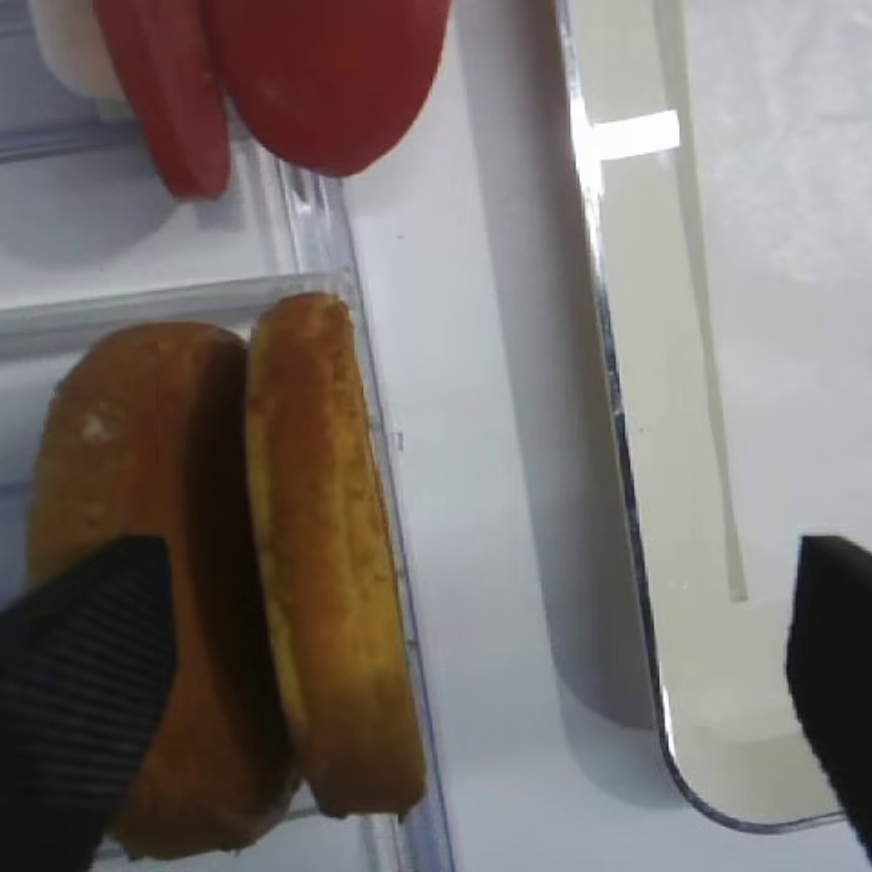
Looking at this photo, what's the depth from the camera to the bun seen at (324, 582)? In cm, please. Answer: 11.9cm
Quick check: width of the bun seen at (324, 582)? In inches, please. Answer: 0.7in
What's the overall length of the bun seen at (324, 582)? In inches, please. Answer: 3.2in
